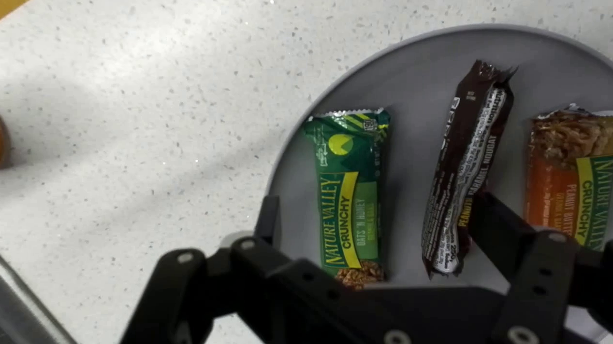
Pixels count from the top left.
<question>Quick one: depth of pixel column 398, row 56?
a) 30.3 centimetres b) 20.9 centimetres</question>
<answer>b</answer>
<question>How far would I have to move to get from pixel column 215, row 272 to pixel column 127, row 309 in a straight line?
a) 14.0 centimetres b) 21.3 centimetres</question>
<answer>b</answer>
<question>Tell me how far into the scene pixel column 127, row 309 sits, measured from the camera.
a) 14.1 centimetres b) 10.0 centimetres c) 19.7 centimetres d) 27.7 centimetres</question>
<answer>d</answer>
